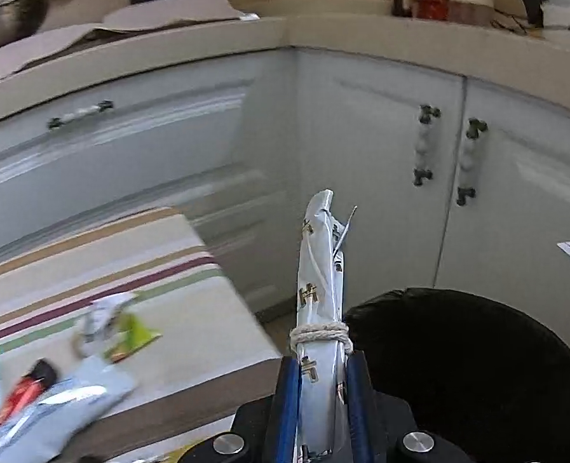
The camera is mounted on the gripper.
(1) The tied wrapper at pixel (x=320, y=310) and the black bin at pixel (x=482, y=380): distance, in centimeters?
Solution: 33.2 cm
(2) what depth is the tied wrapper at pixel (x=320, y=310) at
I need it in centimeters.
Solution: 12.6 cm
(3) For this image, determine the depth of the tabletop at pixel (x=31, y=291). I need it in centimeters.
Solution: 30.2 cm
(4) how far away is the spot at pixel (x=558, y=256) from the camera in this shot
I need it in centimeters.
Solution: 37.3 cm
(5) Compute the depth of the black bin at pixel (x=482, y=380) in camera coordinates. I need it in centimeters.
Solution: 35.6 cm
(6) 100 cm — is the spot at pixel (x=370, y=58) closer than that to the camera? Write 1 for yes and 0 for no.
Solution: 1
